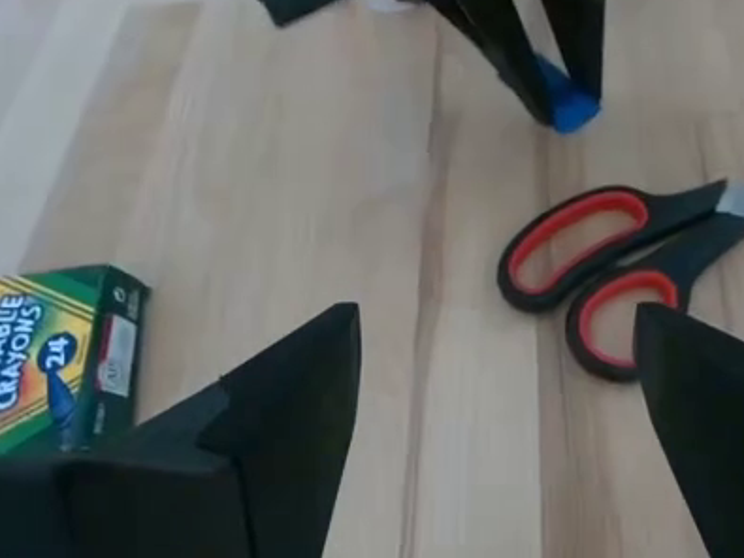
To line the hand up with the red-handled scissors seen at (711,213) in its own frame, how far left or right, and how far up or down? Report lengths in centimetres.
Right: 9.5 cm, down: 2.2 cm

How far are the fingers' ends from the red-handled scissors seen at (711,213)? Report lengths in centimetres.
16.4 cm

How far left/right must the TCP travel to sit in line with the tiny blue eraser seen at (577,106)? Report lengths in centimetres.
Right: 4.1 cm

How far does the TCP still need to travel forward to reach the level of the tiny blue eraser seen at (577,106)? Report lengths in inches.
5.8 in

